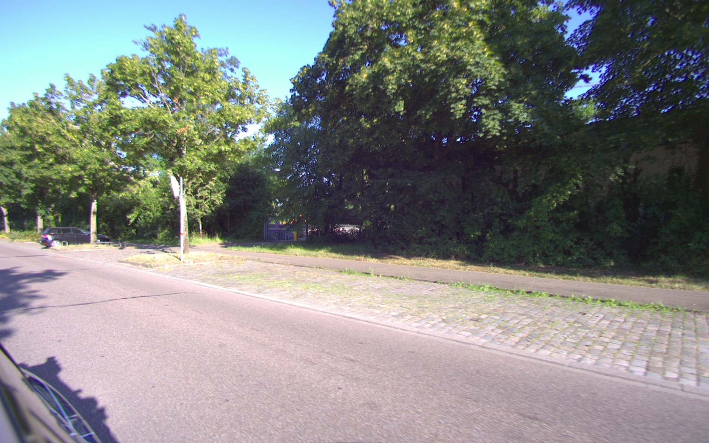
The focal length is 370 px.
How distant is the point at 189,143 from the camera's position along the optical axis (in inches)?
623

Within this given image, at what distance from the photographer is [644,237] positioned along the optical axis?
39.9ft

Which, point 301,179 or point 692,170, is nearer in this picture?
point 692,170

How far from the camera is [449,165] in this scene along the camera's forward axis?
15752 mm

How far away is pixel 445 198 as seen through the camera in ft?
47.5

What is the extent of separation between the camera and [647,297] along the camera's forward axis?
308 inches

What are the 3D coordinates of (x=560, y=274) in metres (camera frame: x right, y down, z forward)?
(6.41, 1.58, 11.17)

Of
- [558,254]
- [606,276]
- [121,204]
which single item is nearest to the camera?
[606,276]

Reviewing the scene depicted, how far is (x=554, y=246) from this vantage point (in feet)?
41.0

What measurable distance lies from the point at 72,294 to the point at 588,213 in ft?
51.8

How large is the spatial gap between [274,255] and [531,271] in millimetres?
12318

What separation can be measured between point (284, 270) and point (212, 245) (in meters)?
17.1

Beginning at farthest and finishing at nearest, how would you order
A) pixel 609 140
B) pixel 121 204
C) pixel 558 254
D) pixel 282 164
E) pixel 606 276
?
pixel 121 204 > pixel 282 164 > pixel 558 254 > pixel 609 140 > pixel 606 276

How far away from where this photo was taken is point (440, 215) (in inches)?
569

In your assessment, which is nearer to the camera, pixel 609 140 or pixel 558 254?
pixel 609 140

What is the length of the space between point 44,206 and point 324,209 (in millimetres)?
31335

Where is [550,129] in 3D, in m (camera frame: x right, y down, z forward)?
(5.96, -2.61, 10.89)

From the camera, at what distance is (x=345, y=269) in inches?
511

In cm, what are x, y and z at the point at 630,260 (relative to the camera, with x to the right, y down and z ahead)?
(859, 118, 1125)

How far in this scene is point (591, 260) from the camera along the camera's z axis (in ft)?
38.0

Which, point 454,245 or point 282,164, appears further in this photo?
point 282,164

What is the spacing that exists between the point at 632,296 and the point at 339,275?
7532 mm

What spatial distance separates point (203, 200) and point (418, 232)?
2167cm
